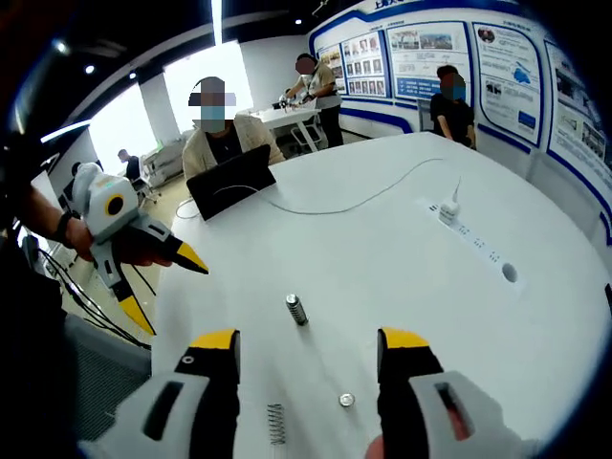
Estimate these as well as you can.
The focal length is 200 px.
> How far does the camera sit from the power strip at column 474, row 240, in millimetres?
280 millimetres
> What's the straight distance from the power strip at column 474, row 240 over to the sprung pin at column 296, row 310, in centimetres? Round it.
33 centimetres
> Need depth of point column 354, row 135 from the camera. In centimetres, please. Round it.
318 centimetres
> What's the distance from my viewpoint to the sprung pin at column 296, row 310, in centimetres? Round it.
21 centimetres
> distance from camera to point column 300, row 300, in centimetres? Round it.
27 centimetres
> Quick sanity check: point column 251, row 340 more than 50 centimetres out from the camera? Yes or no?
No
